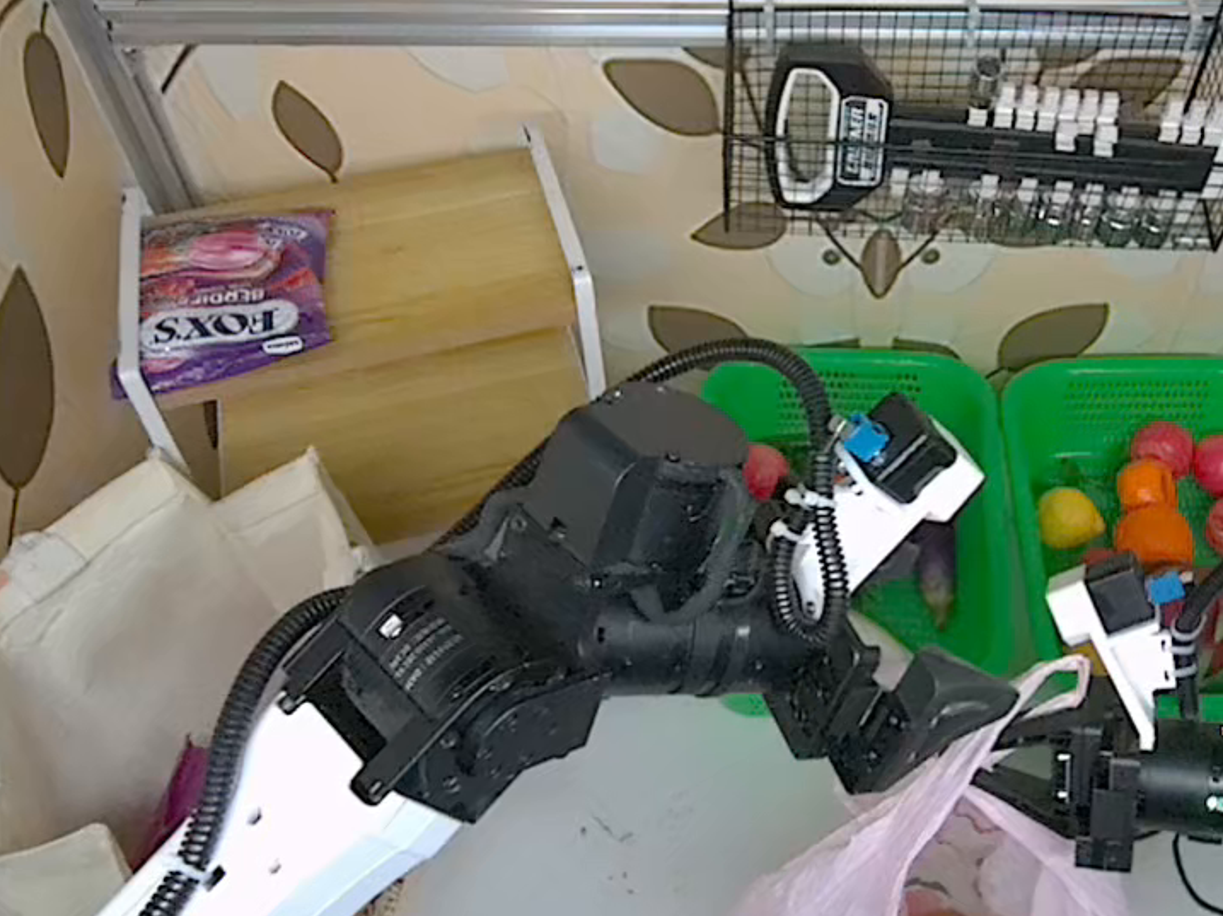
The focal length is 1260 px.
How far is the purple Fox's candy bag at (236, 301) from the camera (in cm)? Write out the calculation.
Actual size ≈ 12.6 cm
Edges: (135, 301), (338, 301)
Size in the image = 338 - 135 = 203 px
Depth = focal length × actual size / size in the image = 1260 × 12.6 / 203 = 78.2 cm
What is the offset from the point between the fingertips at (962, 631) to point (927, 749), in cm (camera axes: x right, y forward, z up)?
-2.2, -5.3, -4.7
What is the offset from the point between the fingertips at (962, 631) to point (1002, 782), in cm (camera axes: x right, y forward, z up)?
2.9, 6.9, -8.3
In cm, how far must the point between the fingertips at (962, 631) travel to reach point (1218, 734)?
14.8
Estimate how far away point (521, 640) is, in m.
0.42
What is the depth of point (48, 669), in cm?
80.1
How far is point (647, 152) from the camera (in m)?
1.02
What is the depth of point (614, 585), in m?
0.44
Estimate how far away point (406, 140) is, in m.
1.03
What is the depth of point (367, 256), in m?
0.87
